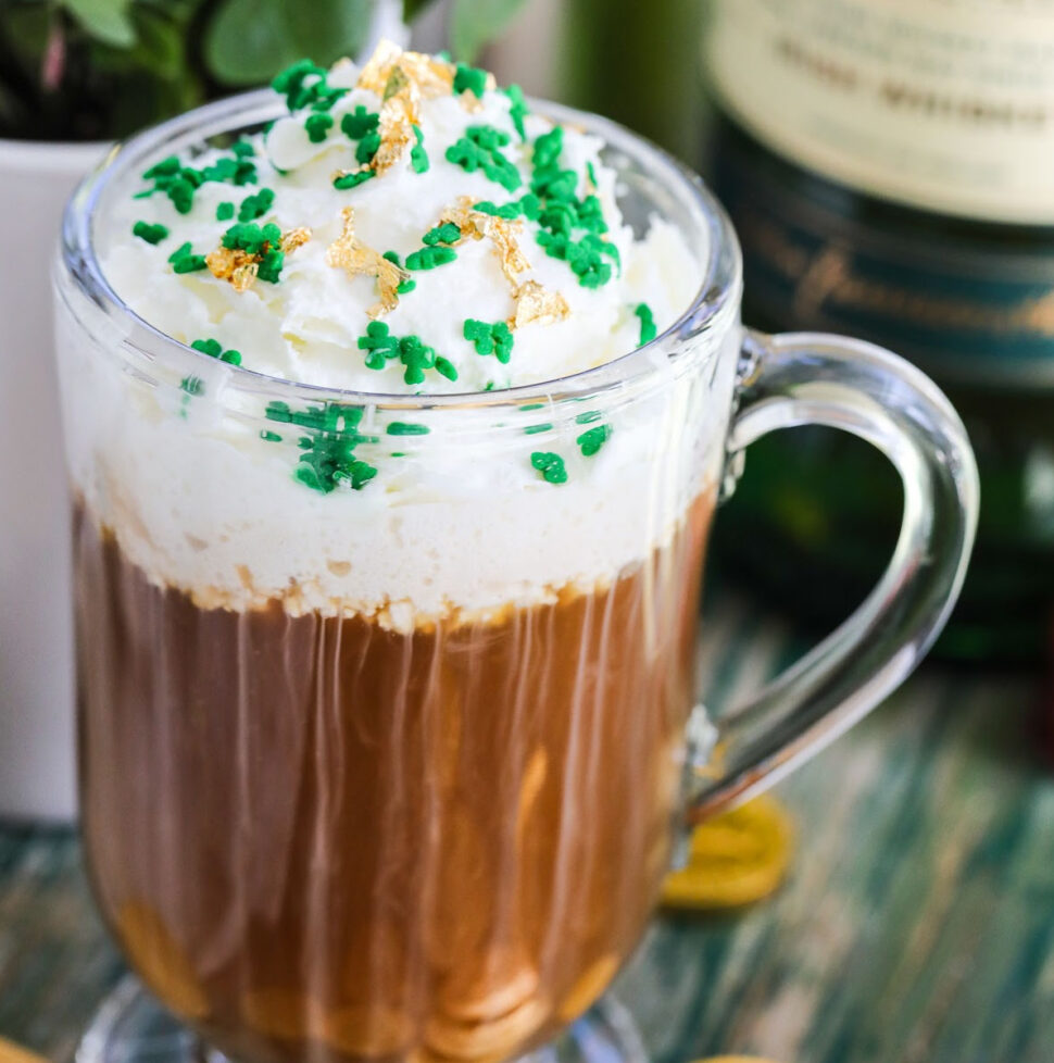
Looking through the camera, the edible gold flake at pixel column 366, row 264 is about 26.6 cm away.
The depth of the gold foil wrapper at pixel column 733, row 859 is 36.5 cm.
The glass mug rim has a depth from the camera of 25.7 cm.
Measured from the camera, the closer of the clear glass handle and the whipped cream topping at pixel column 356, row 325 is the whipped cream topping.
In this image, the depth of the spot at column 374, row 494 is roughly 25.9 cm.
The estimated depth of the spot at column 626, row 416 from the camera is 26.5 cm.
distance from the edible gold flake at pixel column 366, row 264 to the whipped cream topping at pixel column 356, row 325 is roughly 0.7 cm
